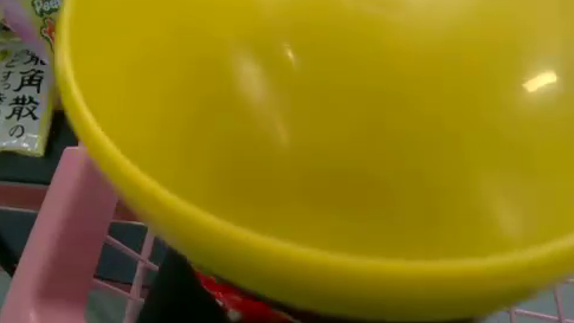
Q: Need the closer of the spot at pixel 49,95 and the spot at pixel 73,175 to the camera.
A: the spot at pixel 73,175
Q: Depth estimate for the spot at pixel 45,126, please. In m, please. Roughly is fine.
A: approximately 0.42 m
Q: What's the distance to the spot at pixel 31,170 from the camera position (m)? Roughly is fine.
A: approximately 0.41 m
Q: Which is the more distant of the spot at pixel 88,275 and the spot at pixel 53,103?
A: the spot at pixel 53,103
Q: What distance separates the spot at pixel 88,275 from the spot at pixel 73,175 (m)? Roughly is fine.
A: approximately 0.04 m
Q: How far apart are the spot at pixel 40,112 and the spot at pixel 49,95 in real space, point to point (m)? Roughly is fine.
A: approximately 0.02 m
Q: Estimate the camera's range to the spot at pixel 40,112. In m, please. Roughly is fine.
A: approximately 0.42 m
